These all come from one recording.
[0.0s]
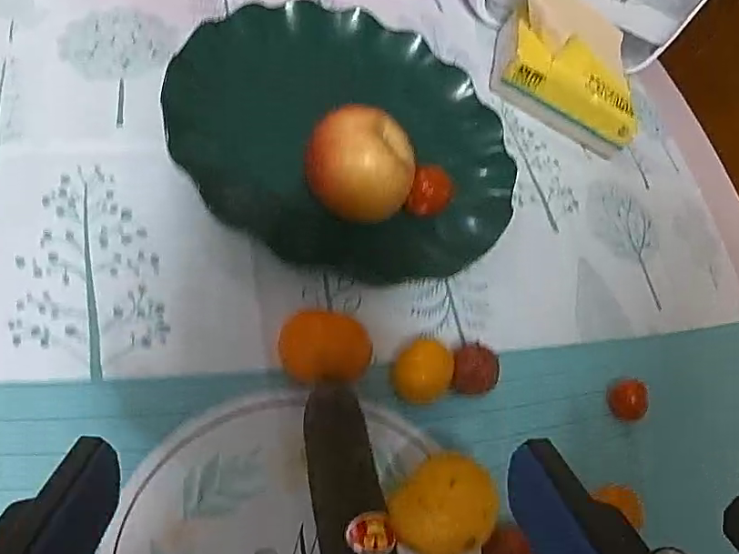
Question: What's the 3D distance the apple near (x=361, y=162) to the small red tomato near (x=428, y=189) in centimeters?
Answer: 6.2

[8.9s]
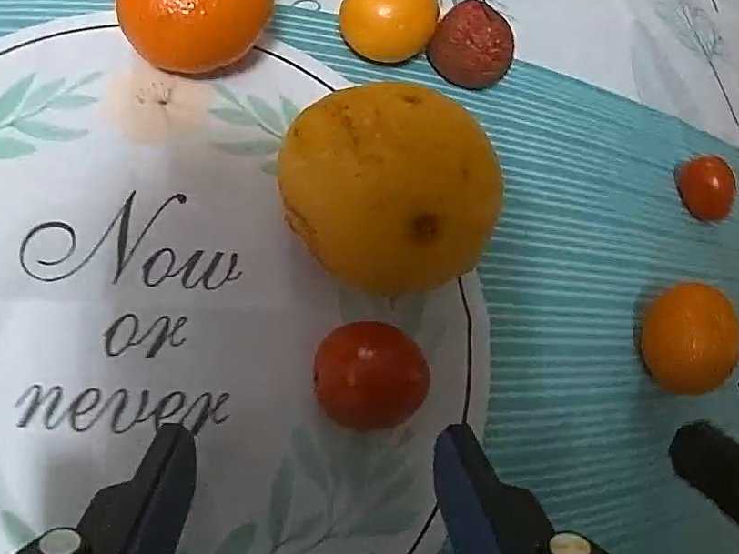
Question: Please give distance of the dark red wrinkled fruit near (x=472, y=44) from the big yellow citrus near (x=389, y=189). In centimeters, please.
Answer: 9.2

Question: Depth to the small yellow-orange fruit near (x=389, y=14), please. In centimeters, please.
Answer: 15.9

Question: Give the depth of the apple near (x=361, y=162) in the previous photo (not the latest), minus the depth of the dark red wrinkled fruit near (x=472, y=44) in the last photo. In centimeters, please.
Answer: 11.8

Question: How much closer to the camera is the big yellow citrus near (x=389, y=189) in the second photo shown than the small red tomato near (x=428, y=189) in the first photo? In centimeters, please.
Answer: 21.5

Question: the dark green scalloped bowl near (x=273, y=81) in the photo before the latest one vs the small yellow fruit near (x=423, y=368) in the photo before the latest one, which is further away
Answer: dark green scalloped bowl

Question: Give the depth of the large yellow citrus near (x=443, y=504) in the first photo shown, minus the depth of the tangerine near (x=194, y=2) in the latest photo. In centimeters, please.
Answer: 10.3

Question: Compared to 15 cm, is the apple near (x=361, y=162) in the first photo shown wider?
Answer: No.

